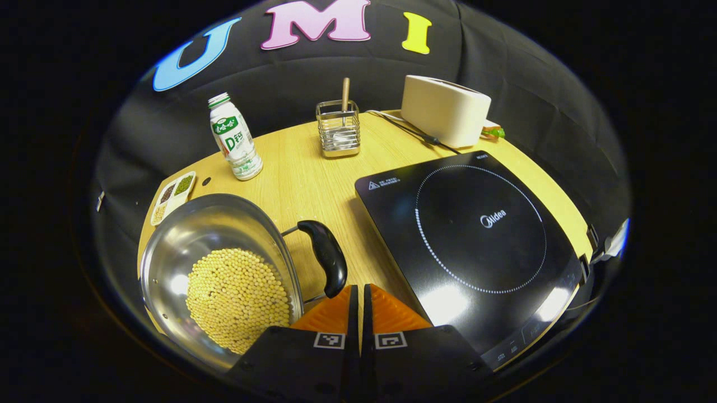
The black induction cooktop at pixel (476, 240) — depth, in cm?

14.9

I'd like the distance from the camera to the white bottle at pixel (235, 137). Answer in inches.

9.2

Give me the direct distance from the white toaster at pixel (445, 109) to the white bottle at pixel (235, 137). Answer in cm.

39.3

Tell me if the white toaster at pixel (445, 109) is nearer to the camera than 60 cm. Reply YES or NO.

YES

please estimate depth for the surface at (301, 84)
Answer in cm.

40.2

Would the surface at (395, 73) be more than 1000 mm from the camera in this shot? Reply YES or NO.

NO

